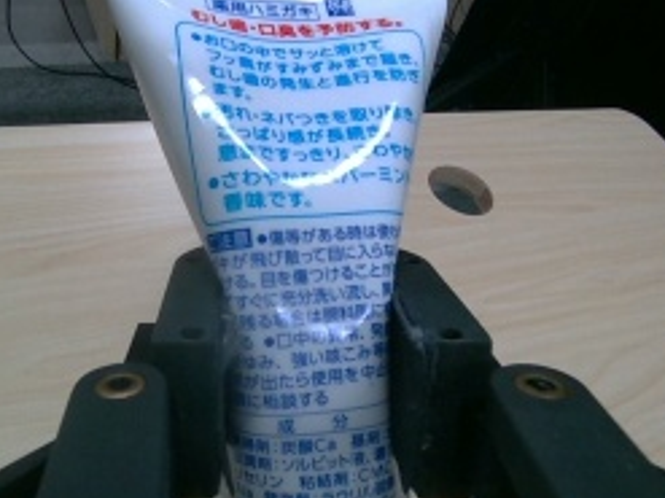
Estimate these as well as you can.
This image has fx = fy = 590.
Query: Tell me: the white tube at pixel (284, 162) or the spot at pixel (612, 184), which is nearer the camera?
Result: white tube at pixel (284, 162)
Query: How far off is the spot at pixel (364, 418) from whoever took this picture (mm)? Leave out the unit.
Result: 90
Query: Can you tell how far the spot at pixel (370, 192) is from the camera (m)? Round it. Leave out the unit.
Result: 0.09
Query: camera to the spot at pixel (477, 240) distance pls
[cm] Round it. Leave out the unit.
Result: 41
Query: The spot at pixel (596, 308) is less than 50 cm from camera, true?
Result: yes
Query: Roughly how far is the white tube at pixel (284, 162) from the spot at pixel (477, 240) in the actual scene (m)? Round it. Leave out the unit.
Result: 0.33
